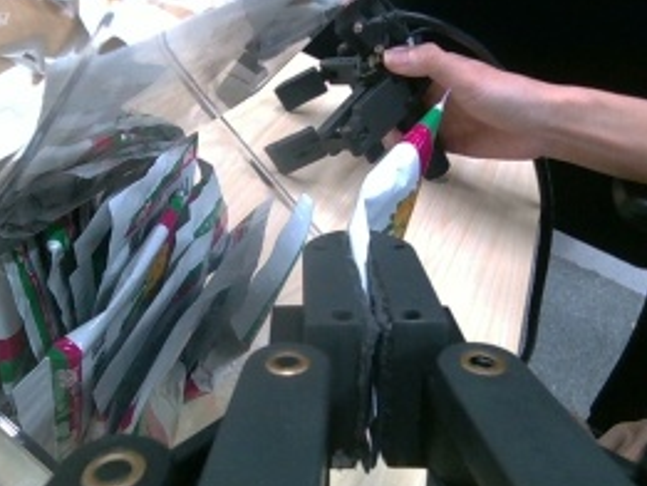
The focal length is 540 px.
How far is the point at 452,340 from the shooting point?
0.082m

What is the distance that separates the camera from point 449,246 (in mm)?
383

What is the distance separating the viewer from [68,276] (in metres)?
0.143

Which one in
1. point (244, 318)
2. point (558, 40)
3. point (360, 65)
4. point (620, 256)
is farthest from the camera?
point (620, 256)

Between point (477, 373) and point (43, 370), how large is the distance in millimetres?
91

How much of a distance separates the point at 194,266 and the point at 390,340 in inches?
4.08

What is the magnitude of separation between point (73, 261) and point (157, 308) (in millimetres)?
26

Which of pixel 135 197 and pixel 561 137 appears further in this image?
pixel 561 137

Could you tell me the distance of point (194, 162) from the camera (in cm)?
19.0

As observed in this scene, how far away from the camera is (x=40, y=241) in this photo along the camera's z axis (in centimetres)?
13.9

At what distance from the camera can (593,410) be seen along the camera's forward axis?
20.58 inches

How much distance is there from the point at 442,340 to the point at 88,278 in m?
0.108

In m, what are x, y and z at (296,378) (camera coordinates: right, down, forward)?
(-0.004, 0.017, 0.068)

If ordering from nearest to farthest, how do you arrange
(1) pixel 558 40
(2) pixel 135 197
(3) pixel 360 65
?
(2) pixel 135 197 < (3) pixel 360 65 < (1) pixel 558 40

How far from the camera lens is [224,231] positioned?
0.198 m

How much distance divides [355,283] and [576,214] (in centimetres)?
155.9

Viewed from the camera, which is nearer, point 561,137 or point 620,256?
point 561,137

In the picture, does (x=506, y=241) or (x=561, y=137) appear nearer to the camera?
(x=561, y=137)

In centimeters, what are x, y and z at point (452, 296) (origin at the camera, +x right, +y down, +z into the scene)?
(8.1, 3.4, 34.4)

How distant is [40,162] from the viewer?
8.3cm

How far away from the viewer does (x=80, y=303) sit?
151mm

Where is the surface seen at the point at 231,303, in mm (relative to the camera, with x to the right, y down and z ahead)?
(-30, 20, 172)
